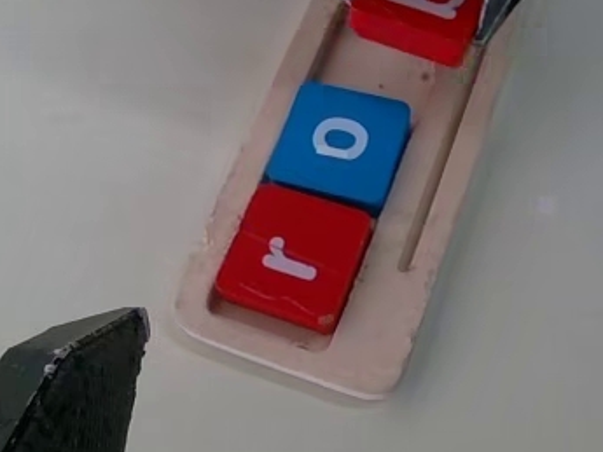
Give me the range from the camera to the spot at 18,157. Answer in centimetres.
19.7 centimetres.
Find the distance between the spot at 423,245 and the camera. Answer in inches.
6.7 inches.
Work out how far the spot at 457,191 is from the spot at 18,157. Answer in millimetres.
121 millimetres.
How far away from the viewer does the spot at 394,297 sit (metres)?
0.164 metres.
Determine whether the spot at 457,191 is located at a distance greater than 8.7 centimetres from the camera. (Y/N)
Y.
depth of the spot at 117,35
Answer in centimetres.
21.1 centimetres.
